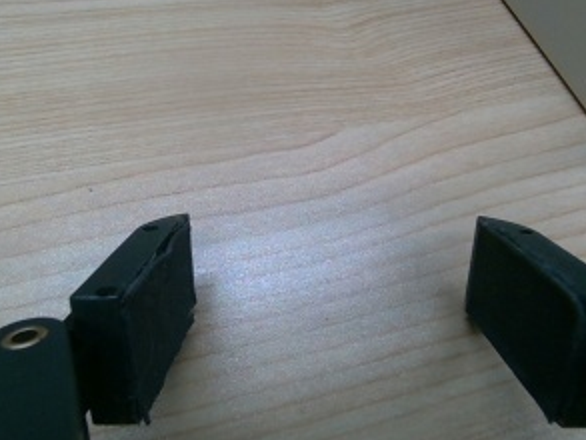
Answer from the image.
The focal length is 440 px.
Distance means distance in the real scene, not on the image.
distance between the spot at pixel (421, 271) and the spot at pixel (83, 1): 15.6 centimeters
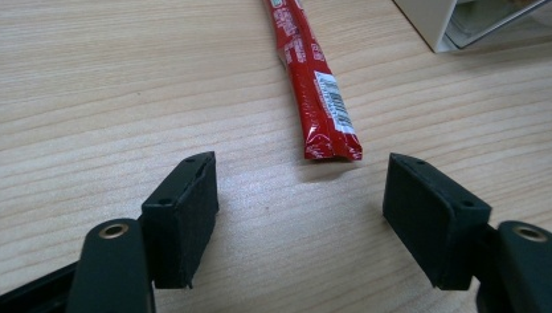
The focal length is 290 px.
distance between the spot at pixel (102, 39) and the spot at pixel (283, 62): 9.8 centimeters
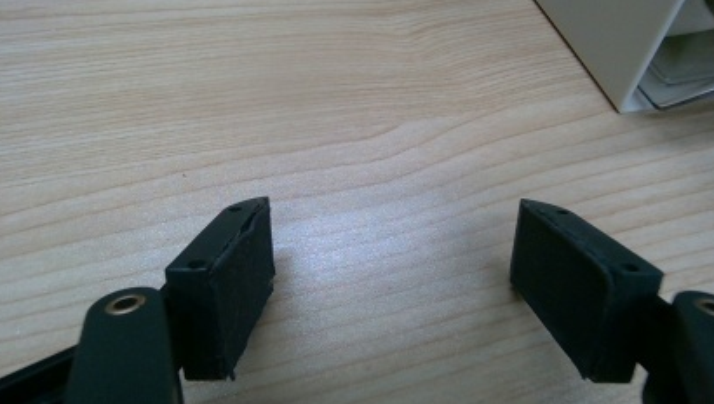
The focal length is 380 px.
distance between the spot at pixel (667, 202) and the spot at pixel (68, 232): 18.7 centimeters
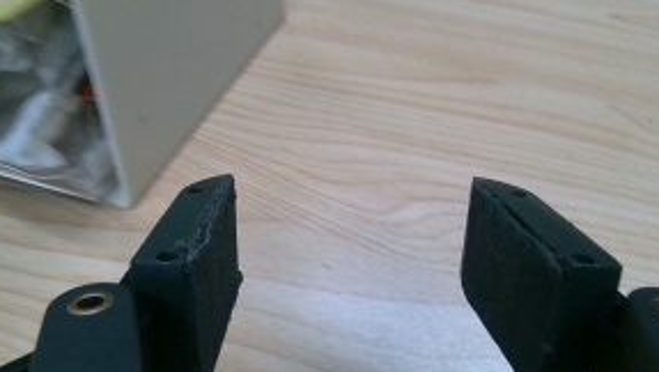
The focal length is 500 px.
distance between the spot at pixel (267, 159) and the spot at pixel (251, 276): 4.9 centimeters
